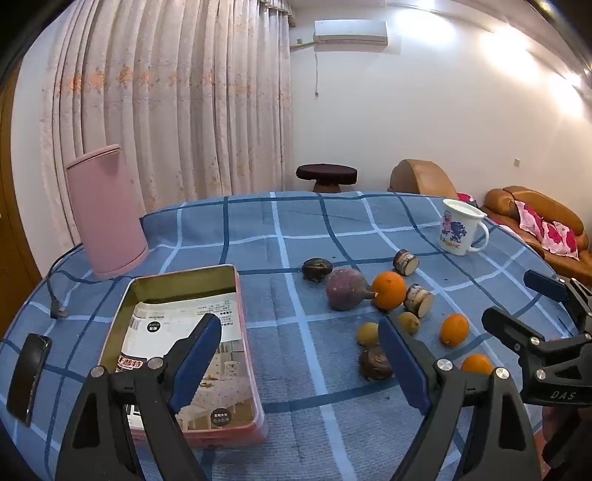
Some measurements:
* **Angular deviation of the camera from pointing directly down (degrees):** 62
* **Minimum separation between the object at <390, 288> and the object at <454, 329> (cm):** 5.9
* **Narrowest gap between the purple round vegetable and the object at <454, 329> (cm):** 8.8
